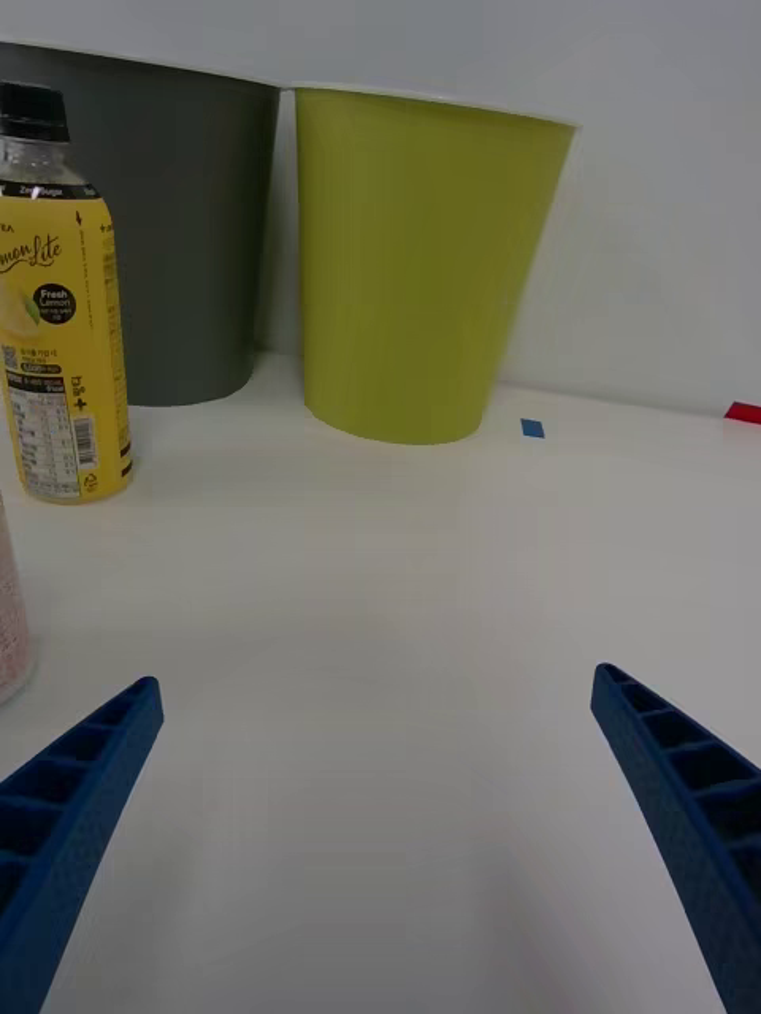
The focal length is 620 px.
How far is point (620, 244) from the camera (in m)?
0.558
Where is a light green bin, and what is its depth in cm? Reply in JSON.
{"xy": [419, 262], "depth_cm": 40.8}
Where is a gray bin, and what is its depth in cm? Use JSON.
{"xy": [176, 240], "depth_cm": 42.4}
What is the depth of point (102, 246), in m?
0.306
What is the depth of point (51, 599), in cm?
29.4
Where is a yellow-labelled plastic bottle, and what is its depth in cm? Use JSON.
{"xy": [59, 303], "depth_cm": 30.2}
